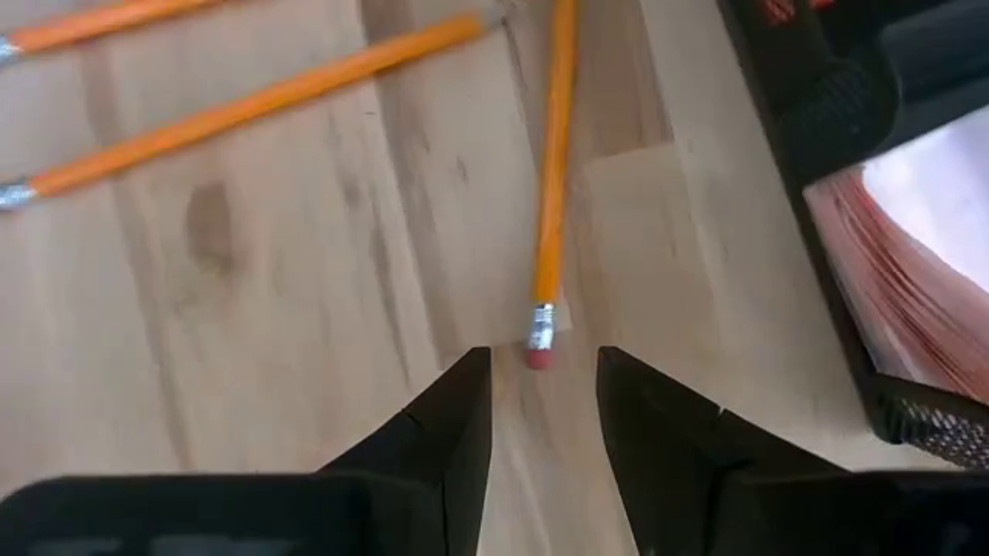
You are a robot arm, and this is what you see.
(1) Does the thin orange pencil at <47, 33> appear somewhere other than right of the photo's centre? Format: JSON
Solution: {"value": "yes"}
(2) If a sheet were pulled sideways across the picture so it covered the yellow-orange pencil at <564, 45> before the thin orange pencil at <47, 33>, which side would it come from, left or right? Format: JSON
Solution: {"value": "right"}
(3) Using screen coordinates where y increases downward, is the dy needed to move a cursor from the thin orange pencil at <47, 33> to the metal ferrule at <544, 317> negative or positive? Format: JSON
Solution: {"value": "positive"}
